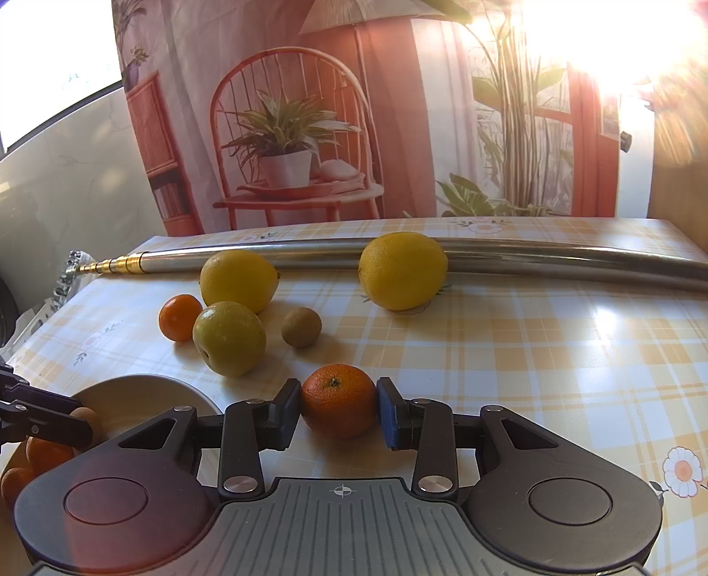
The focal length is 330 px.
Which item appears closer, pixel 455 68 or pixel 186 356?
pixel 186 356

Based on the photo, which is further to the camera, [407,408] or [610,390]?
[610,390]

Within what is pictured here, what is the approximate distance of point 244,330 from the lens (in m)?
0.191

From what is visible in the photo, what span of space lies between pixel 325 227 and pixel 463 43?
0.439m

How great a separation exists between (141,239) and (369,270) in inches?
48.44

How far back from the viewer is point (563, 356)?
165 mm

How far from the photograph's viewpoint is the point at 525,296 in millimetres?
218

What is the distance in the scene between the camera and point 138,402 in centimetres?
17.4

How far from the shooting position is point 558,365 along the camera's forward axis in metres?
0.160

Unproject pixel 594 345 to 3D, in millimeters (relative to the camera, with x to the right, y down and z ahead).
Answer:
(160, 22, 163)

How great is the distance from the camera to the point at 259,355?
19.9cm

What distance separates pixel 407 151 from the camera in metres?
0.594

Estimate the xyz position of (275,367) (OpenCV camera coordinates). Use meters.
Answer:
(-0.042, 0.037, 0.210)

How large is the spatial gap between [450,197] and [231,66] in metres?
0.576

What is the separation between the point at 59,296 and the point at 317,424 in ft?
2.266

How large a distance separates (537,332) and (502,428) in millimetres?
141

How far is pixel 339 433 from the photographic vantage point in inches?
5.16

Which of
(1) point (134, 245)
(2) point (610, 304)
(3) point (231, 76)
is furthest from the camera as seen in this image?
(1) point (134, 245)

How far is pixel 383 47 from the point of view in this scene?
471 millimetres

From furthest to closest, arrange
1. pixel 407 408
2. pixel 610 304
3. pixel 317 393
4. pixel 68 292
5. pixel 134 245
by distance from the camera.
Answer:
pixel 134 245
pixel 68 292
pixel 610 304
pixel 317 393
pixel 407 408

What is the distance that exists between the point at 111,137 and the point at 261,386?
1.260 meters

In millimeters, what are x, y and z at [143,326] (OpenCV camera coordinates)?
(-194, 17, 286)

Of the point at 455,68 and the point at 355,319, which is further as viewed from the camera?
the point at 455,68
